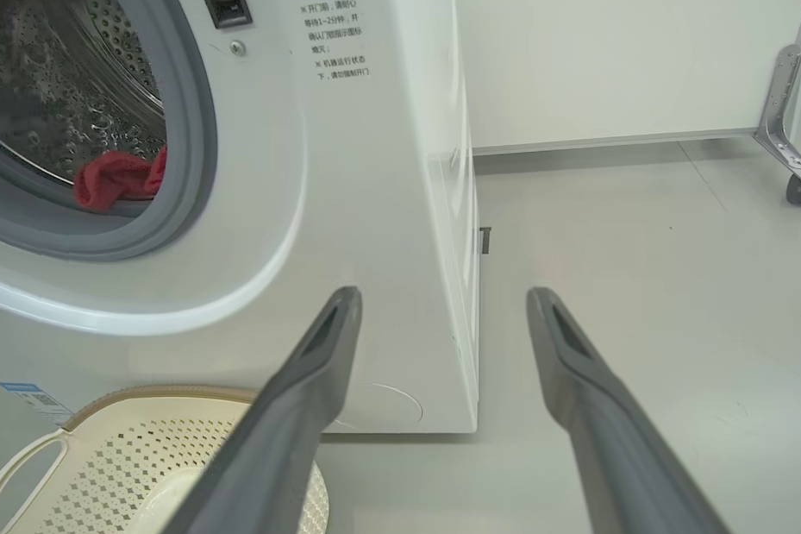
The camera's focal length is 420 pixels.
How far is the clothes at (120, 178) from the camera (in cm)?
40.2
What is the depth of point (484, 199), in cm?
88.8
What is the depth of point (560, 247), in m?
0.742
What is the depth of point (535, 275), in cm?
69.6
